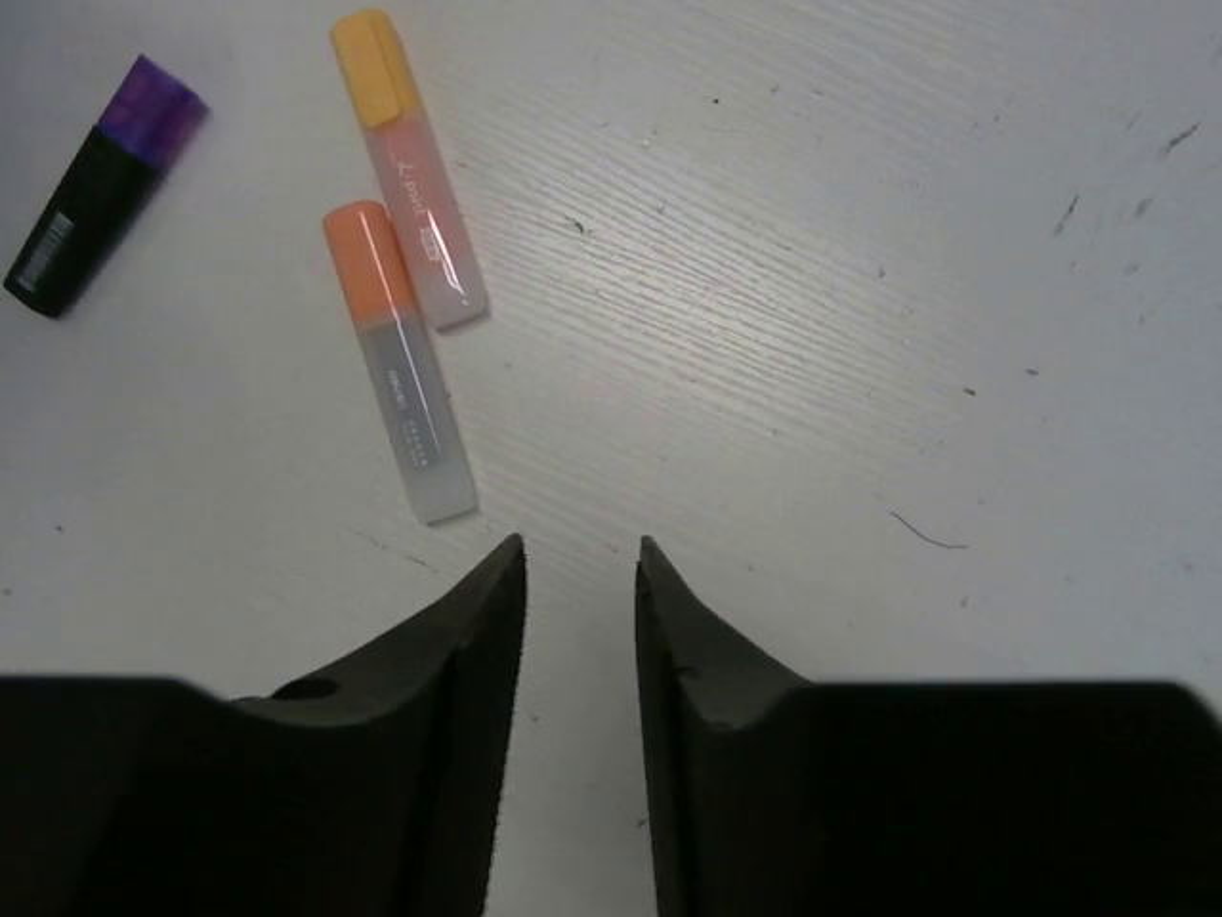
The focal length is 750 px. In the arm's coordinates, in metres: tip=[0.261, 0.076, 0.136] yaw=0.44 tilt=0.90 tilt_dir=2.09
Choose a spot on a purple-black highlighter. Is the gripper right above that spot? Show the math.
Purple-black highlighter: pixel (149, 119)
Going straight down, the gripper lands at: (628, 519)
Gap right in the picture ≈ -0.178 m
Gap up in the picture ≈ 0.147 m
Picture right, in the arm's axes = (cos(yaw), sin(yaw)) = (cos(0.44), sin(0.44)) = (0.905, 0.426)
Picture up, in the arm's axes = (-sin(yaw), cos(yaw)) = (-0.426, 0.905)
Move = gap right × picture right + gap up × picture up = -0.178 × (0.905, 0.426) + 0.147 × (-0.426, 0.905) = (-0.224, 0.057) m
Goal = tip + move = (0.261, 0.076) + (-0.224, 0.057) = (0.037, 0.133) m
Distance to move = √((-0.224)² + 0.057²) = 0.231 m
Lined up (within 0.02 m)? 0.231 ≥ 0.02, so no
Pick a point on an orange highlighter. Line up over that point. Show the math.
Orange highlighter: pixel (434, 243)
Going straight down, the gripper lands at: (628, 519)
Gap right in the picture ≈ -0.069 m
Gap up in the picture ≈ 0.099 m
Picture right, in the arm's axes = (cos(yaw), sin(yaw)) = (cos(0.44), sin(0.44)) = (0.905, 0.426)
Picture up, in the arm's axes = (-sin(yaw), cos(yaw)) = (-0.426, 0.905)
Move = gap right × picture right + gap up × picture up = -0.069 × (0.905, 0.426) + 0.099 × (-0.426, 0.905) = (-0.105, 0.060) m
Goal = tip + move = (0.261, 0.076) + (-0.105, 0.060) = (0.156, 0.136) m
Distance to move = √((-0.105)² + 0.060²) = 0.121 m
Already lined up (within 0.02 m)? 0.121 ≥ 0.02, so no
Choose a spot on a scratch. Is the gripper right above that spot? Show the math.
Scratch: pixel (898, 516)
Going straight down, the gripper lands at: (628, 519)
Gap right in the picture ≈ 0.096 m
Gap up in the picture ≈ 0.002 m
Picture right, in the arm's axes = (cos(yaw), sin(yaw)) = (cos(0.44), sin(0.44)) = (0.905, 0.426)
Picture up, in the arm's axes = (-sin(yaw), cos(yaw)) = (-0.426, 0.905)
Move = gap right × picture right + gap up × picture up = 0.096 × (0.905, 0.426) + 0.002 × (-0.426, 0.905) = (0.086, 0.043) m
Goal = tip + move = (0.261, 0.076) + (0.086, 0.043) = (0.347, 0.119) m
Distance to move = √(0.086² + 0.043²) = 0.096 m
Lined up (within 0.02 m)? 0.096 ≥ 0.02, so no
